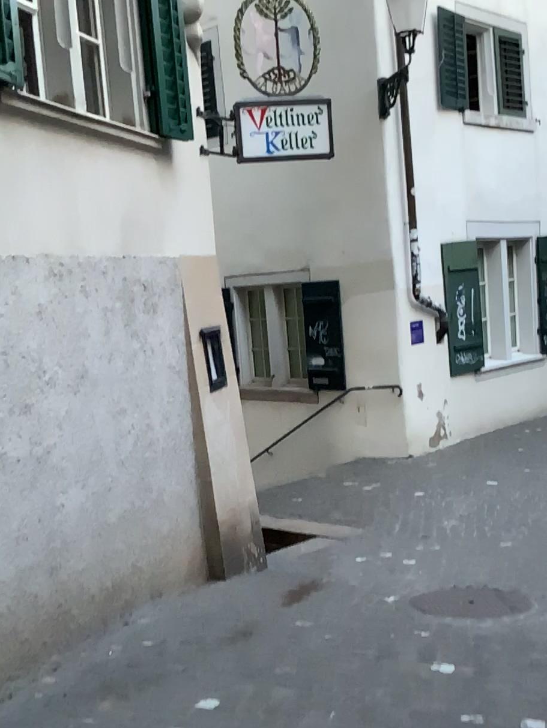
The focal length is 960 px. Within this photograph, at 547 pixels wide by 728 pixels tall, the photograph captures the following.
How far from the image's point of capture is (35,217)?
4.57m

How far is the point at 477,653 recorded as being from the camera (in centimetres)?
446

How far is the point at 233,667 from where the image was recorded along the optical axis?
4346 millimetres

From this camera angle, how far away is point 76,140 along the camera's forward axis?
16.4ft

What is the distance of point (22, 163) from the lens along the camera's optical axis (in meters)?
4.47

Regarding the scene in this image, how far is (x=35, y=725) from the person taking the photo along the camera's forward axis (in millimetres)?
3673

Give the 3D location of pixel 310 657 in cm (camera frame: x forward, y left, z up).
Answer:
(446, -17, -137)

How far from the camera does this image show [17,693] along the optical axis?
13.3ft

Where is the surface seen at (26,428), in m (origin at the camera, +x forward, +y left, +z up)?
(4.40, 1.13, -0.30)

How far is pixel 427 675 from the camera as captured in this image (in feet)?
13.7

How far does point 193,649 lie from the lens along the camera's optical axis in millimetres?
4650

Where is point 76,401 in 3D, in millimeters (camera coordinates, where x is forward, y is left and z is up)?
(4877, 1000, -190)
